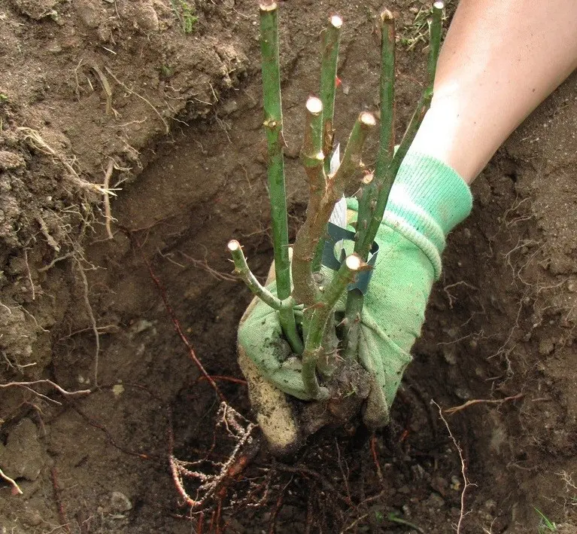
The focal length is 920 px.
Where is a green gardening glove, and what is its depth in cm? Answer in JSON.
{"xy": [387, 286], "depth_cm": 76.5}
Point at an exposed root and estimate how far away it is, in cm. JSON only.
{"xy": [91, 321], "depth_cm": 84.7}
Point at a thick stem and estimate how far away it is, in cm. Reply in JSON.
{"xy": [390, 176], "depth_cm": 65.2}
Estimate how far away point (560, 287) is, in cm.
82.4
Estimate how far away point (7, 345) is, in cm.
74.5
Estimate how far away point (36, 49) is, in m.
0.783
